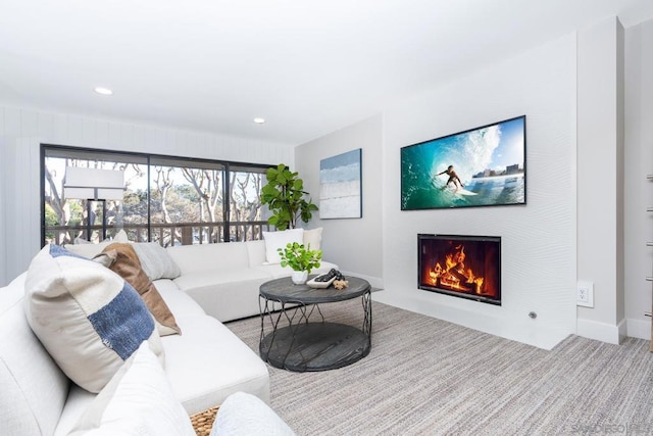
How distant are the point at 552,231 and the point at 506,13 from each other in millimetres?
1614

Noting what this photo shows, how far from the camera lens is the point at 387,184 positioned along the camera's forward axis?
3.89 metres

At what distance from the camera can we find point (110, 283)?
2.92ft

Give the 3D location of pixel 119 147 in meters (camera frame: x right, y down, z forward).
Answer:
(-2.90, -0.99, 4.41)

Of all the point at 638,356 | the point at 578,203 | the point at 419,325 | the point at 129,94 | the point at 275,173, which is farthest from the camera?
the point at 275,173

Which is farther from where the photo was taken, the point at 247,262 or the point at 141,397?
the point at 247,262

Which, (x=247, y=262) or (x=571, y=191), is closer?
(x=571, y=191)

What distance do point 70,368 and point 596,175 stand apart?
304cm

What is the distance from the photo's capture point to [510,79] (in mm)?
2719

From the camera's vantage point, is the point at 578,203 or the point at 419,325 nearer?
the point at 578,203

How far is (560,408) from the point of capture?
1508 millimetres

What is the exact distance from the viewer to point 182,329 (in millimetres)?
1605

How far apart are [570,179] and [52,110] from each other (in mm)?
5525

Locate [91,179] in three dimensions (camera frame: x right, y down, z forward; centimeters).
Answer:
(-262, -43, 349)

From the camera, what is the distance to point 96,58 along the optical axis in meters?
2.65

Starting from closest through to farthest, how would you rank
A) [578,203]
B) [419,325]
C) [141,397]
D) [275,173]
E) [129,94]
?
[141,397], [578,203], [419,325], [129,94], [275,173]

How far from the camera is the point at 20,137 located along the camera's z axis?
382 centimetres

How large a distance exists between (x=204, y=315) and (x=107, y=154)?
3727mm

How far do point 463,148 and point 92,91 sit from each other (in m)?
3.85

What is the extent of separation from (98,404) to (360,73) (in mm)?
3024

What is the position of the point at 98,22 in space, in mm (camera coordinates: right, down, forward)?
(-1585, -1354, 2184)

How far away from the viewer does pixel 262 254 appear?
384 centimetres

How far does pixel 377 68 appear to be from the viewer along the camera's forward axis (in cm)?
288
